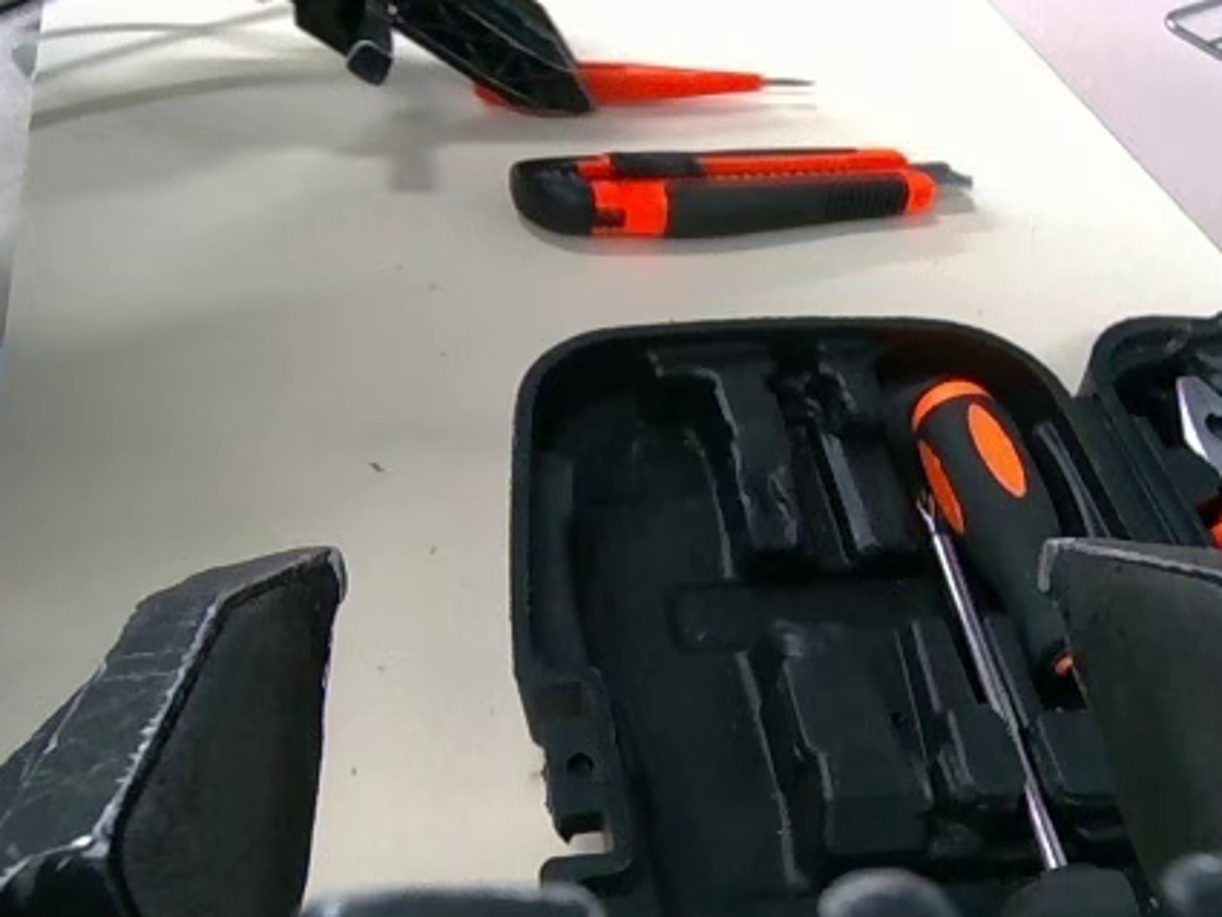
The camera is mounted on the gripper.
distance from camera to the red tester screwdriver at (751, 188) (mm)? 356 millimetres
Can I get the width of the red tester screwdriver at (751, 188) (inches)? 1.0 inches
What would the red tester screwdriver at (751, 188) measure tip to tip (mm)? 142 millimetres
